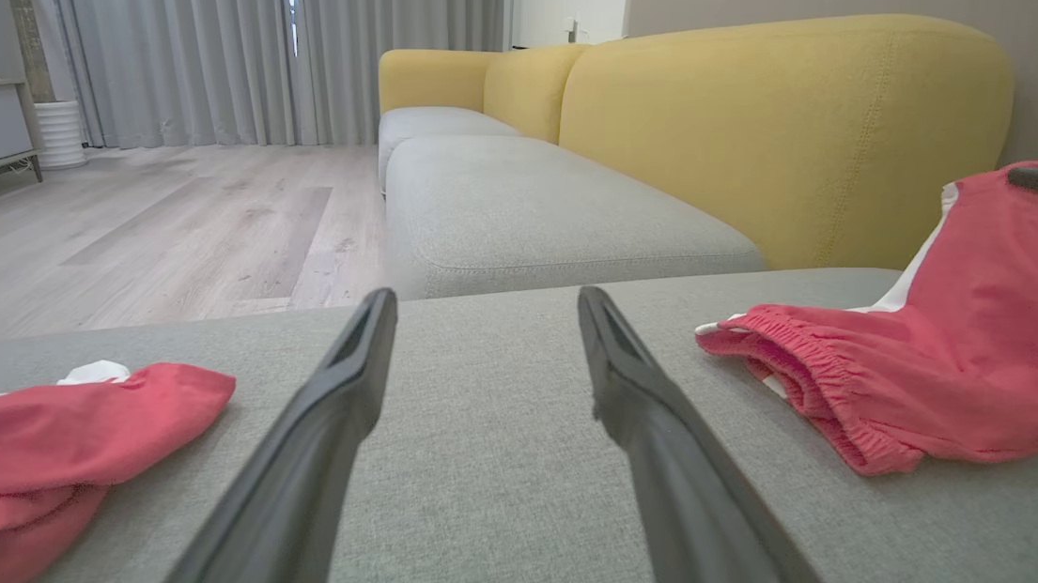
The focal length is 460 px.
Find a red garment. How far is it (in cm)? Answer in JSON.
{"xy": [2, 464], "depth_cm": 15.9}
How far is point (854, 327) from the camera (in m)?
0.280
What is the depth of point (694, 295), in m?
0.433
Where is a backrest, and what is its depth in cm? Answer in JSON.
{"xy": [804, 124], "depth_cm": 68.2}
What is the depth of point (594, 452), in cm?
24.1
